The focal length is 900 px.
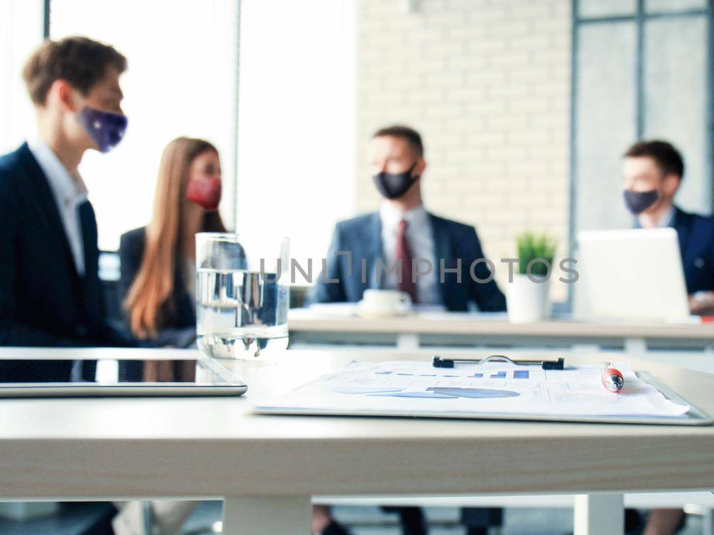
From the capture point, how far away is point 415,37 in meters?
5.59

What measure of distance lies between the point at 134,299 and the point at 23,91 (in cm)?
128

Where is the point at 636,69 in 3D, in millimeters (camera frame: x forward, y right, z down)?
(4531, 1435, -1019)

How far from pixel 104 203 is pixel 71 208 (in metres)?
1.70

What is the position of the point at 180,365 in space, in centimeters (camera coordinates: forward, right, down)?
(83, -16, 9)

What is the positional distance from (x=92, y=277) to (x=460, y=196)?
11.5 feet

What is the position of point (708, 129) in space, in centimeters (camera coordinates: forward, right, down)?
(435, 175, -69)

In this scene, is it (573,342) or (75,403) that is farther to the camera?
(573,342)

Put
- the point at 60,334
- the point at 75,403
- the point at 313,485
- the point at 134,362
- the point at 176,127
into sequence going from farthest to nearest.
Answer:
the point at 176,127 → the point at 60,334 → the point at 134,362 → the point at 75,403 → the point at 313,485

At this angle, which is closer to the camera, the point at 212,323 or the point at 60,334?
the point at 212,323

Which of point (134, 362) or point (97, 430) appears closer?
point (97, 430)

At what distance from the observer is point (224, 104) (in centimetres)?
463

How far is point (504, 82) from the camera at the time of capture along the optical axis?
534 centimetres

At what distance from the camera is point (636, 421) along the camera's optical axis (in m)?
0.51

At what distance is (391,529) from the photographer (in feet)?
9.99

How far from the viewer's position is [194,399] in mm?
635

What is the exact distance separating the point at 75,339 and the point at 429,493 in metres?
1.61

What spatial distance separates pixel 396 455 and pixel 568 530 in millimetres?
2739

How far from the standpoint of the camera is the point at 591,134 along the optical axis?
463cm

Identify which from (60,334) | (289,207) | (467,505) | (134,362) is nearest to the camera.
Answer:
(134,362)

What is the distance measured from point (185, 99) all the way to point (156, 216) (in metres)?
1.77

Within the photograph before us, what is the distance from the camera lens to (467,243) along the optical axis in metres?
3.27

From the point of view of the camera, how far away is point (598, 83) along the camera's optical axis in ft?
15.2
